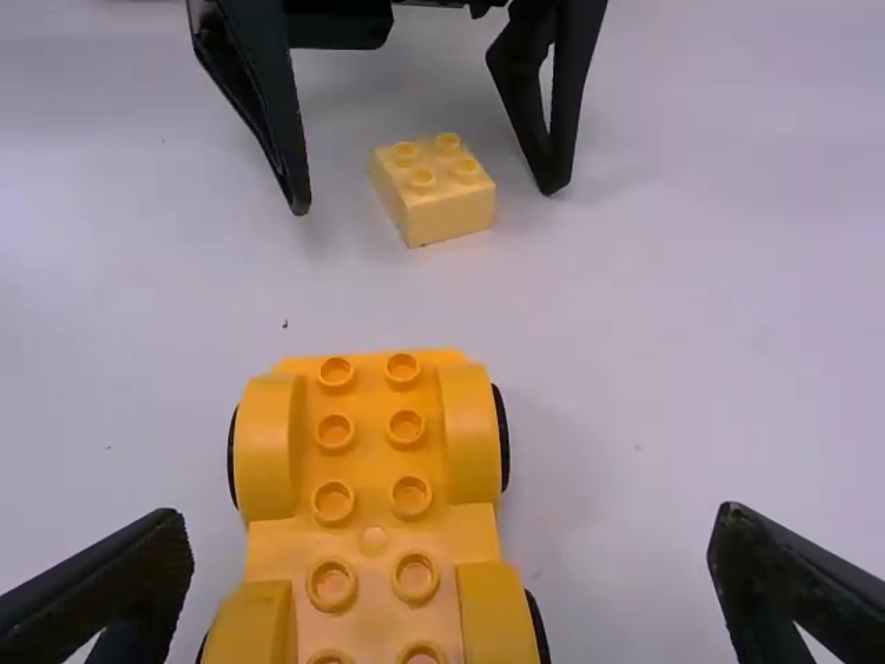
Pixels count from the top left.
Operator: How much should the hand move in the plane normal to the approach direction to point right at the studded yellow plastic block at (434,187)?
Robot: Go 0.004 m to the left and 0.039 m up.
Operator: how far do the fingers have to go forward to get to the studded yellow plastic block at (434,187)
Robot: That'd be 0.116 m.
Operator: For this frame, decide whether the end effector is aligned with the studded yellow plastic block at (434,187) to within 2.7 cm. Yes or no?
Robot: No.
